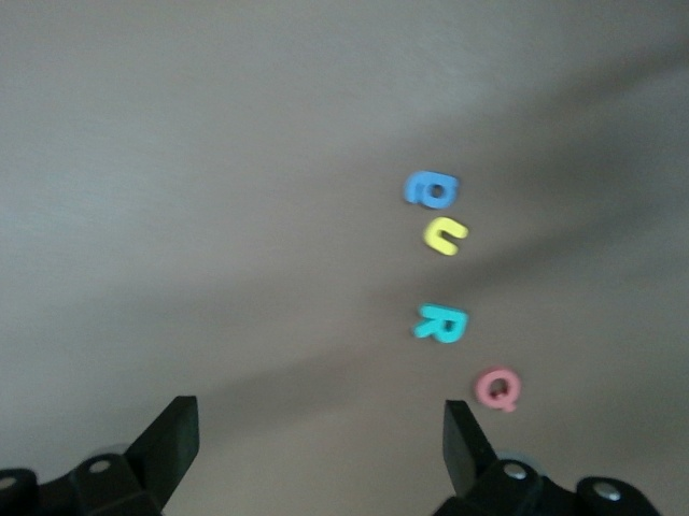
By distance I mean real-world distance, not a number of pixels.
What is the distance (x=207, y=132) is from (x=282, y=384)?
191 millimetres

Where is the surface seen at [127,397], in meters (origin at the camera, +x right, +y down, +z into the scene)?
(-0.170, 0.104, 0.319)

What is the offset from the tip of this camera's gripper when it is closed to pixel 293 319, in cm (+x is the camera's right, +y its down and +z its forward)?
(-3.0, -2.0, 14.6)

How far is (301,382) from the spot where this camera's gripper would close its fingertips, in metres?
0.161

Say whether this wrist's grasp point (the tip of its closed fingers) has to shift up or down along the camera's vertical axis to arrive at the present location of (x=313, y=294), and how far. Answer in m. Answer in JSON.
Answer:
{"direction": "up", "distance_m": 0.039}

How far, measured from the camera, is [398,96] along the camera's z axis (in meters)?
0.281

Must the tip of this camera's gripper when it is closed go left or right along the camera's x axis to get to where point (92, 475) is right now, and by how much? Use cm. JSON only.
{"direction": "left", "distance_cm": 5.1}

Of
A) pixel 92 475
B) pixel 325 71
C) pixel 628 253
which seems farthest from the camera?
pixel 628 253

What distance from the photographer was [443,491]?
343mm

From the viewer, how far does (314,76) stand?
277 mm

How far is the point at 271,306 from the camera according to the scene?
0.308 meters

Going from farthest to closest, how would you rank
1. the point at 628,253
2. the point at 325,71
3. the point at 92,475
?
the point at 628,253 > the point at 325,71 > the point at 92,475

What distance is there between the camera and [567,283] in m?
0.311

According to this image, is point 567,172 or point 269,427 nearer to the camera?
point 567,172

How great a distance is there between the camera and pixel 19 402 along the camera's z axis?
1.040 ft

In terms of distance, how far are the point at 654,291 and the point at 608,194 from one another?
0.086 m

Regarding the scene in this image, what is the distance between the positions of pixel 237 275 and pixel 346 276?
79 millimetres

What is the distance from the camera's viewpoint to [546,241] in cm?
30.4

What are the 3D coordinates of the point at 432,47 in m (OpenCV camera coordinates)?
(0.056, -0.143, 0.276)

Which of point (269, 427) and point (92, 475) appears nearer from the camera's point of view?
point (92, 475)

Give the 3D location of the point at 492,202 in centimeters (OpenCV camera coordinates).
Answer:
(10.3, -4.3, 29.7)

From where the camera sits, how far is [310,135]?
28.5 centimetres

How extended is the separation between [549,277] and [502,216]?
0.060m

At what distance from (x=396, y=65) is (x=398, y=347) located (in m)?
0.201

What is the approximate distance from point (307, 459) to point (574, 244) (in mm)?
265

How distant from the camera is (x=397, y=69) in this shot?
278 millimetres
